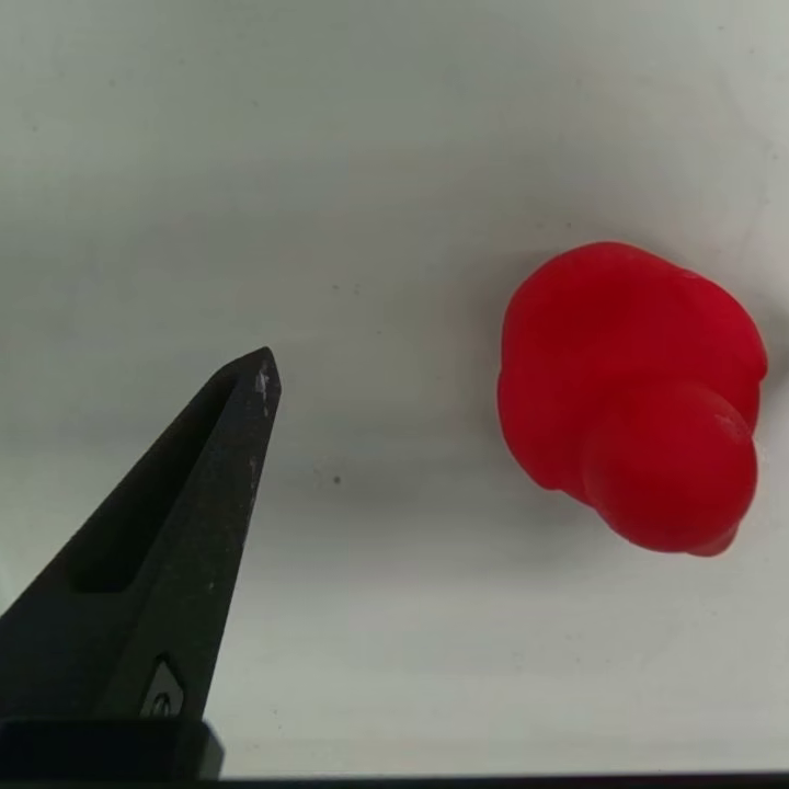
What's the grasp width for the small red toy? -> 4.3cm
